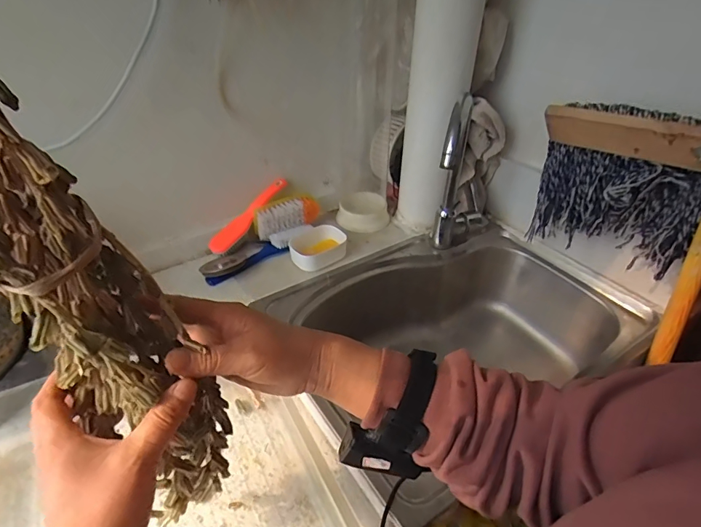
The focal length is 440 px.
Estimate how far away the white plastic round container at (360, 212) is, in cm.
94.4
